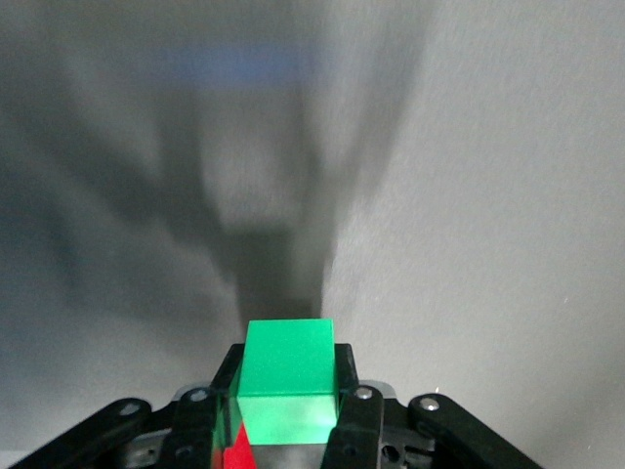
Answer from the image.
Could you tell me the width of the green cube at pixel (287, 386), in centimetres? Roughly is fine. 3 centimetres
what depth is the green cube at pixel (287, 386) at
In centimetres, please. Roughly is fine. 13 centimetres
